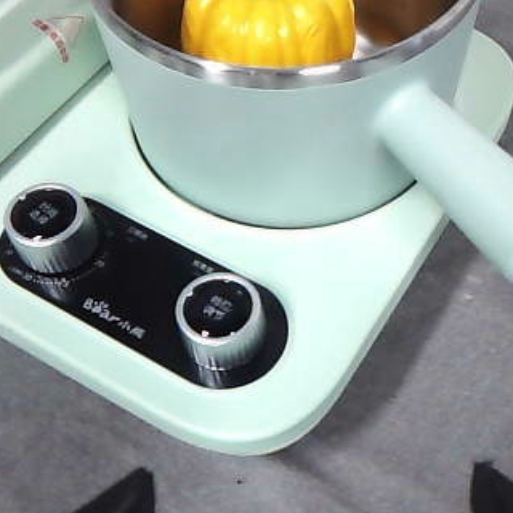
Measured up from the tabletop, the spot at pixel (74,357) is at 0.06 metres.
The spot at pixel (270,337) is 0.06 metres above the tabletop.
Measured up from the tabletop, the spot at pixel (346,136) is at 0.11 metres.
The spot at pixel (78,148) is 0.06 metres above the tabletop.
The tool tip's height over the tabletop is 0.19 metres.
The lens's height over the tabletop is 0.31 metres.
